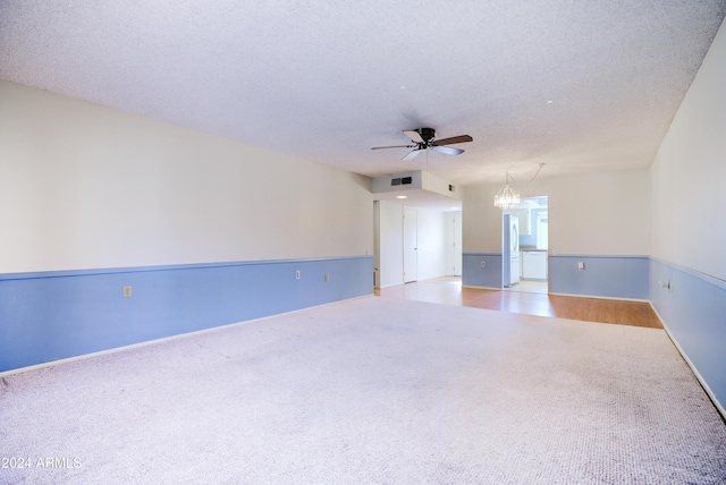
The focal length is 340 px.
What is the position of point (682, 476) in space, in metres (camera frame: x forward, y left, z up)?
(1.63, -1.52, -1.12)

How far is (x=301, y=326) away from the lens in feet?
15.1

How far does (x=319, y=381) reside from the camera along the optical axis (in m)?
2.80

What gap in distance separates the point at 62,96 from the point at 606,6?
175 inches

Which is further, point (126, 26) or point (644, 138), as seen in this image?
point (644, 138)

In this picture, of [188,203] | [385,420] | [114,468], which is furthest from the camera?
[188,203]

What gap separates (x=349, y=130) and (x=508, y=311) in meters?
3.77

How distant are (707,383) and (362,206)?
554 cm

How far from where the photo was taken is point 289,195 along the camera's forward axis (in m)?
5.52

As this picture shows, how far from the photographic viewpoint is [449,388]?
262 cm

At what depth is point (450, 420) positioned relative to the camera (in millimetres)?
2143

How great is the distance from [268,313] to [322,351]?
1889 millimetres

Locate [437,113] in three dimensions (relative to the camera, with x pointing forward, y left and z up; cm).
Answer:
(366, -79, 137)

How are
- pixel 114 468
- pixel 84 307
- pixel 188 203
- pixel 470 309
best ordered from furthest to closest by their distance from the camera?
pixel 470 309 → pixel 188 203 → pixel 84 307 → pixel 114 468

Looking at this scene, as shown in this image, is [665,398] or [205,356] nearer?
[665,398]

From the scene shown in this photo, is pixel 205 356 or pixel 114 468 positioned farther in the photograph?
pixel 205 356

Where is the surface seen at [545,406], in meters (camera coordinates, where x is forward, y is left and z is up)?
(2.33, -1.24, -1.12)

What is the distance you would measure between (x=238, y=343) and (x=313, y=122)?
266cm

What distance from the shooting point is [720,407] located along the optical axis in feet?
7.35

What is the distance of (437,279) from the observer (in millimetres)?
10227

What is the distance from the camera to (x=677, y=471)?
5.47 feet

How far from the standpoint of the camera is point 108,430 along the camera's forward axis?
2.08 metres

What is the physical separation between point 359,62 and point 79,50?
202 cm
